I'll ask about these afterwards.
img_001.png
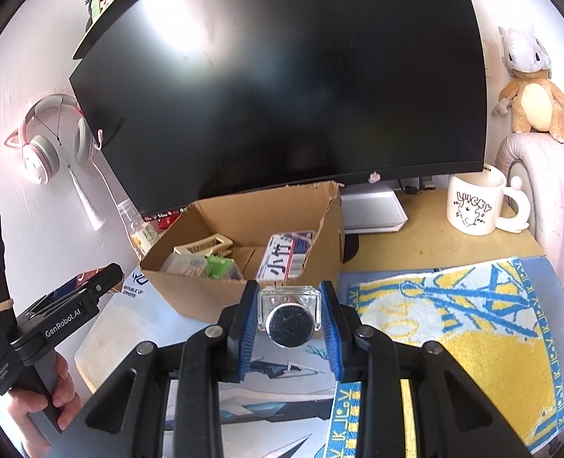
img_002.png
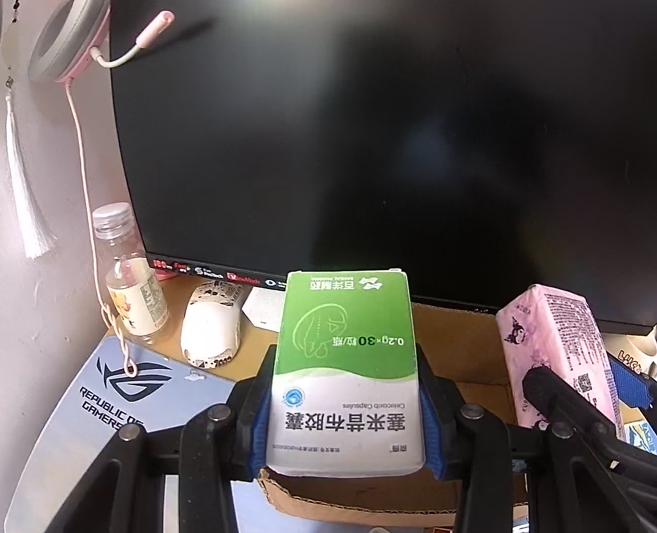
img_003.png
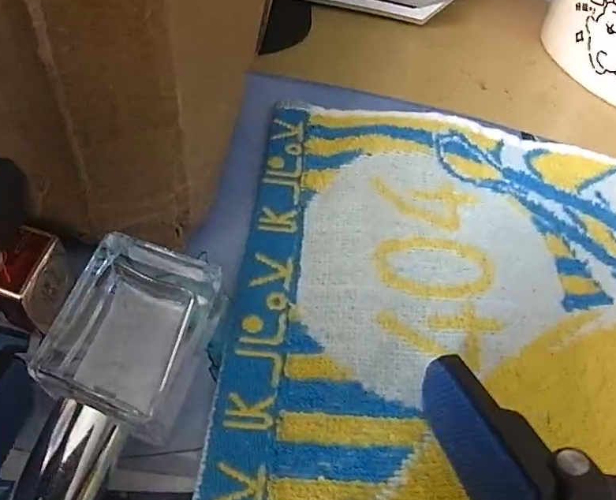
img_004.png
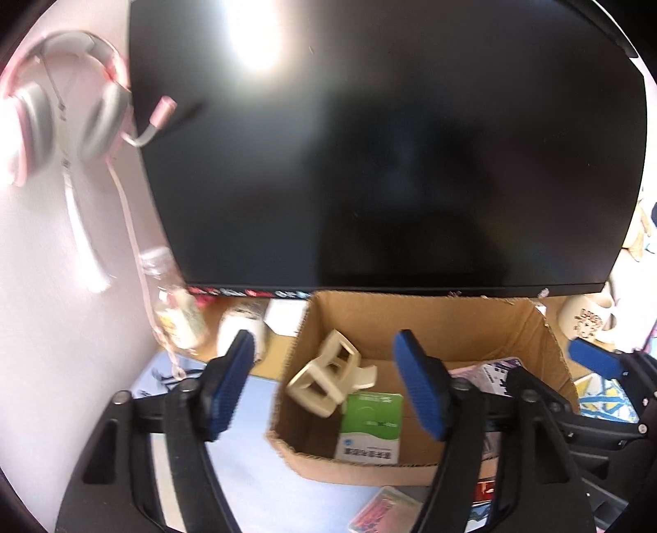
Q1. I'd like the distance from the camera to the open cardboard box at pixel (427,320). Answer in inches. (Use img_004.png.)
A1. 9.3

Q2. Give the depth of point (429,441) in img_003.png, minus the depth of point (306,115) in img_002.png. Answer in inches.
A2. -1.9

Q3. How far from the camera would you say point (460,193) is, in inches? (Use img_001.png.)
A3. 9.9

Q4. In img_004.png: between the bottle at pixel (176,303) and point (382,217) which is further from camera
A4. bottle at pixel (176,303)

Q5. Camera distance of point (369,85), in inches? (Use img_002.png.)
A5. 5.9

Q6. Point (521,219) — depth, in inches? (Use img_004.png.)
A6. 7.2

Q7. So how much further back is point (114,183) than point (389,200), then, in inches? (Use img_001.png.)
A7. 4.3

